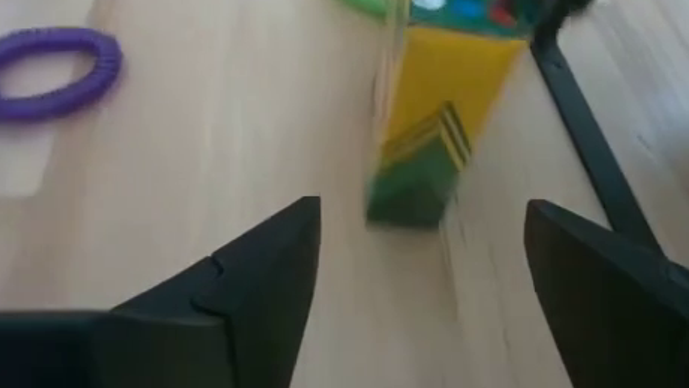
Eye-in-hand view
the purple coil at column 26, row 42 offset from gripper (L/R): 0.158 m to the left
gripper approach distance the purple coil at column 26, row 42: 0.100 m
gripper-frame up/down to the purple coil at column 26, row 42: 0.022 m up
